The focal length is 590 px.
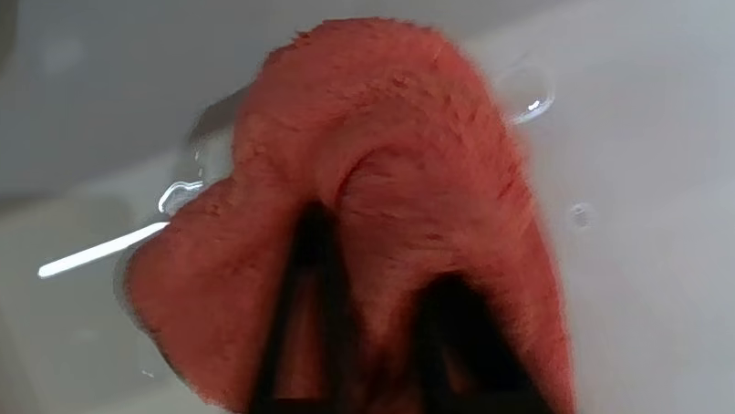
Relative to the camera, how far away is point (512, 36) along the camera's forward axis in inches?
8.05

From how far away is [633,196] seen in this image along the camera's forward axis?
0.207m

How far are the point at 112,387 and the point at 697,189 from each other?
0.703 ft

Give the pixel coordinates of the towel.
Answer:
[395, 118]

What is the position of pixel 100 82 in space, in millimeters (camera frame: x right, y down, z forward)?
(-92, -43, 198)

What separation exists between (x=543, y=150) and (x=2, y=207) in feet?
0.619

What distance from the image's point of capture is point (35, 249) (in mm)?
197

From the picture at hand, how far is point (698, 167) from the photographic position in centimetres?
20.8

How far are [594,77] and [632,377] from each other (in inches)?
4.10

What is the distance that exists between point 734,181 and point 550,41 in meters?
0.079

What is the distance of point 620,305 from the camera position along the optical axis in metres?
0.207

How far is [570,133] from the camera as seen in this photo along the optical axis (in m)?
0.206

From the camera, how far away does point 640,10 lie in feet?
0.679

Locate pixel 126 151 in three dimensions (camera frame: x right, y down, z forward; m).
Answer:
(-0.083, -0.019, 0.198)

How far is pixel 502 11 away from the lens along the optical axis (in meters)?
0.204
